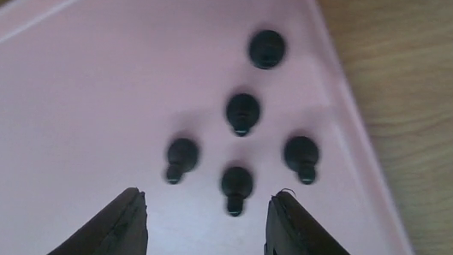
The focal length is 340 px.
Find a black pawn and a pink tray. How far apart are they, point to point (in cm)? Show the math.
Black pawn: pixel (236, 183), depth ≈ 14.7 cm
Pink tray: pixel (63, 95), depth ≈ 15.5 cm
Gap in the image plane ≈ 8.8 cm
Depth gap = 15.5 − 14.7 = 0.8 cm
Distance = √(gap in the image plane² + depth gap²) = √(8.8² + 0.8²) = 8.8 cm
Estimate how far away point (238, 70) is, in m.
0.141
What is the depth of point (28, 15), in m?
0.144
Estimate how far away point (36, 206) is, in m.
0.173
